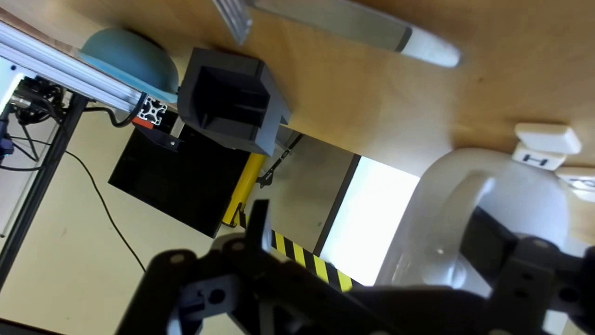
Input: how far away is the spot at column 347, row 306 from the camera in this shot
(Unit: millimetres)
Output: 79mm
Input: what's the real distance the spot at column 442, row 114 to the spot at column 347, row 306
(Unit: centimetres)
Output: 11.6cm
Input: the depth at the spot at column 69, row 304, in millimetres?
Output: 1821mm
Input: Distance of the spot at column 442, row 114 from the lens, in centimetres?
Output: 16.2cm
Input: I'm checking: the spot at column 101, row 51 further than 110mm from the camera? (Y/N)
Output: Y
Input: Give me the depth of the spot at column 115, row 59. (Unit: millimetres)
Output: 230mm
